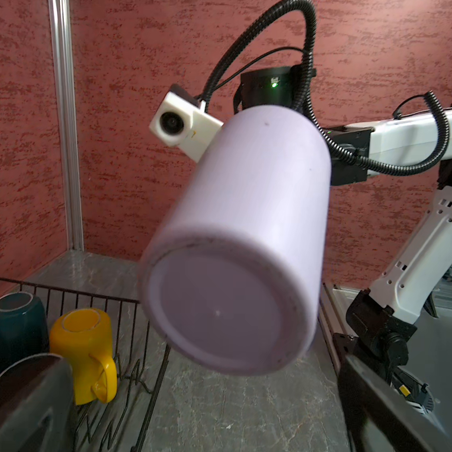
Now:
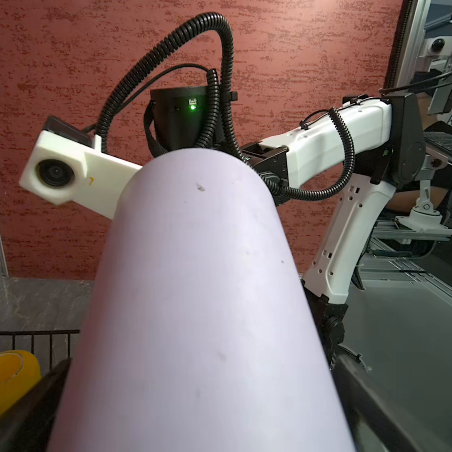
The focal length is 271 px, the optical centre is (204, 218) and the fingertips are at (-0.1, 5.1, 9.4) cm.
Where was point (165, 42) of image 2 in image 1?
[256, 23]
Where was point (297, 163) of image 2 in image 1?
[381, 146]
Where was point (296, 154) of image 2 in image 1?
[382, 136]
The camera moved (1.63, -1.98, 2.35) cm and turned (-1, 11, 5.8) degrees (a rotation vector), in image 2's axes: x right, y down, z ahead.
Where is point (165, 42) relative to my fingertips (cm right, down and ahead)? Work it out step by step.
Same point in image 1: (256, 23)
Lens distortion: small, but non-square pixels can throw off triangulation
Depth ≈ 17.3 cm
Right of the camera ≈ -2.5 cm
Down from the camera ≈ -10.6 cm
From the fingertips = (right, down, depth) - fingertips = (-2.5, -10.6, 17.3) - (-0.1, 5.1, 9.4) = (-2.4, -15.7, 7.9) cm
Between the fingers? no
